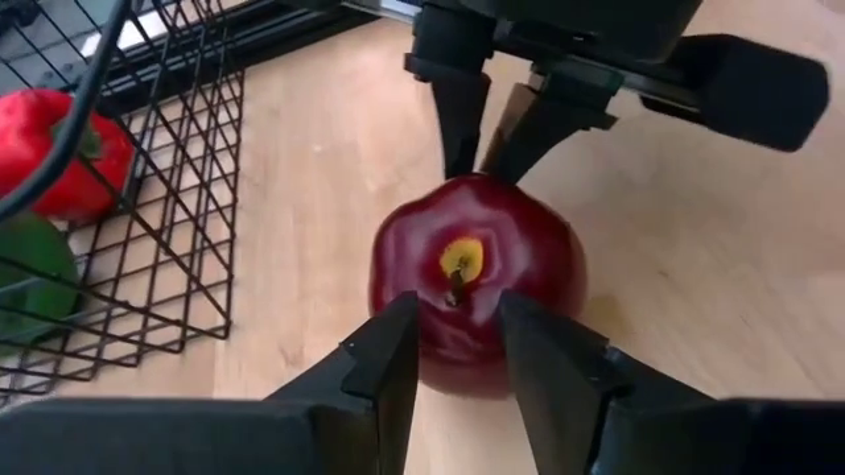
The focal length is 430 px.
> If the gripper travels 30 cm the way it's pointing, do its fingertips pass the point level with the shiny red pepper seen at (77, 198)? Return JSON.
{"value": true}
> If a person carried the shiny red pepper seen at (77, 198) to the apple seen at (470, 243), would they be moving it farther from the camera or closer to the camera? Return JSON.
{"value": "closer"}
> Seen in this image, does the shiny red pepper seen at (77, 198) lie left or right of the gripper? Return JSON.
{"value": "left"}
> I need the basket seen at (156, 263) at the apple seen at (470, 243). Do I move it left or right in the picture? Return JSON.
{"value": "right"}
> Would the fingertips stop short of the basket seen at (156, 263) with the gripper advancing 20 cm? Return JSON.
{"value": false}
